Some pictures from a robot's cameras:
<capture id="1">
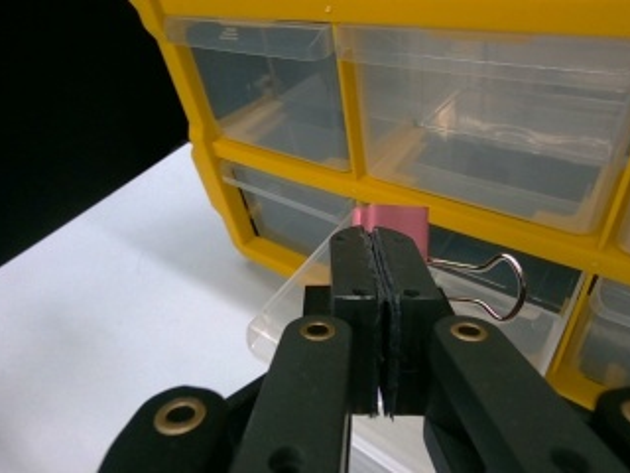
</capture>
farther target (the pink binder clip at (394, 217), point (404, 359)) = pink binder clip at (394, 217)
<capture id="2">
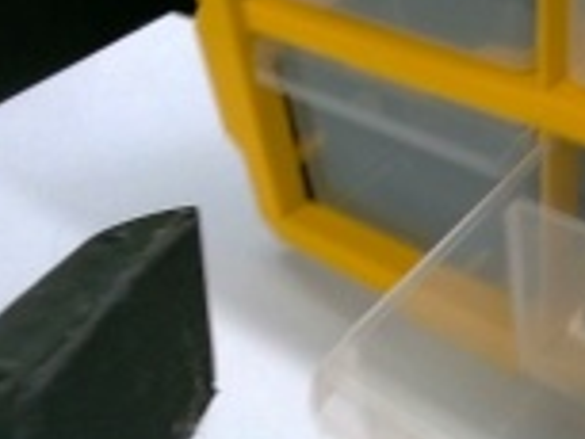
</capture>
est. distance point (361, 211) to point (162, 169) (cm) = 14.2
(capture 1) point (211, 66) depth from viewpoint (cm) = 26.1
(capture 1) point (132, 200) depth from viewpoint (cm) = 49.4
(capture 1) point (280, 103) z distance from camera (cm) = 24.4
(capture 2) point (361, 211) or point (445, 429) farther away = point (361, 211)
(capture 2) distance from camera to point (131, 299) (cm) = 8.3
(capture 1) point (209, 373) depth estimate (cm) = 30.6
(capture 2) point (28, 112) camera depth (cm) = 50.5
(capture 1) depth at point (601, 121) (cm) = 14.4
